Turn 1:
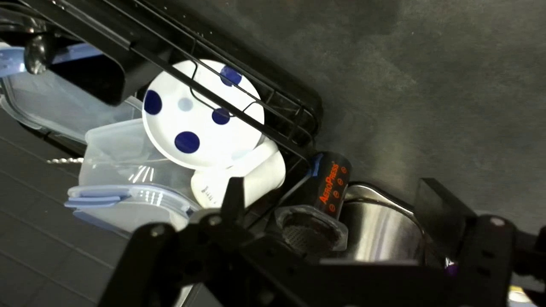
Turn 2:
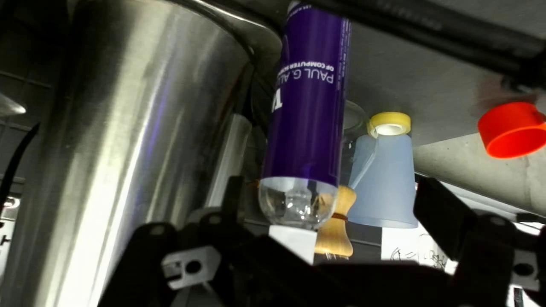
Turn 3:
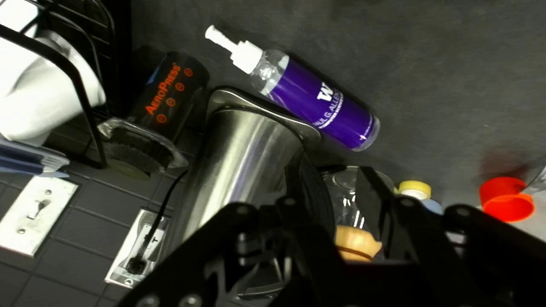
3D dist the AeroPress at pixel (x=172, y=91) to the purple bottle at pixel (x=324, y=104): 17.5 cm
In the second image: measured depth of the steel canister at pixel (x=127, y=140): 20.3 cm
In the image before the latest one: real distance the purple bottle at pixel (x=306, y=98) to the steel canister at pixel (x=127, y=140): 11.8 cm
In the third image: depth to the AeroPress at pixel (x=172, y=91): 36.2 cm
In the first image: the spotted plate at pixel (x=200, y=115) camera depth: 38.5 cm
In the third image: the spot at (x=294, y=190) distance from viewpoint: 13.6 cm
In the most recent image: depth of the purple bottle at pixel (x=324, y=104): 32.1 cm
